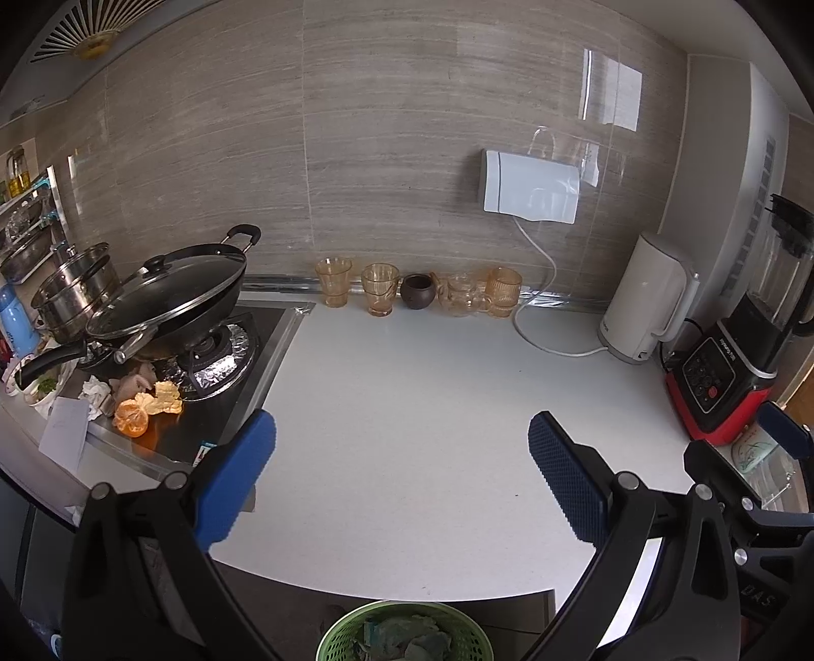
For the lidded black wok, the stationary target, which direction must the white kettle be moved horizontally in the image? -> Left.
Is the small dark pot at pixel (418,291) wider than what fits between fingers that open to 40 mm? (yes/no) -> Yes.
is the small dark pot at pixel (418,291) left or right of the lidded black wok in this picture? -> Right.
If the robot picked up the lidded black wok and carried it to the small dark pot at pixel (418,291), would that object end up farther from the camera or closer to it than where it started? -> Farther.
